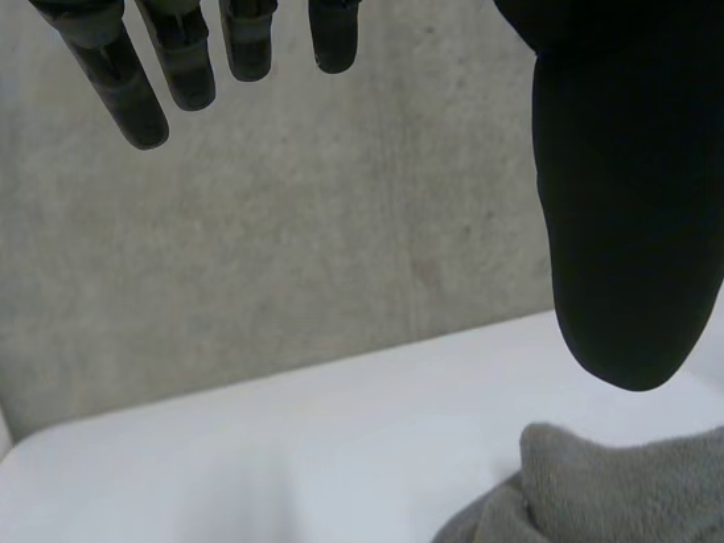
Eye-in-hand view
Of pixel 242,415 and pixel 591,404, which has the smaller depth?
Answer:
Pixel 591,404
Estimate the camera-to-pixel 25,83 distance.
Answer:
About 59.5 cm
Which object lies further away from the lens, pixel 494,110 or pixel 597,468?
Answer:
Pixel 494,110
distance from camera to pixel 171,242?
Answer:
About 67.1 cm
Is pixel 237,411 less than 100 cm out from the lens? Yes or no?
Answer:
Yes
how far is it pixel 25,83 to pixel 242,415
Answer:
About 47.5 cm
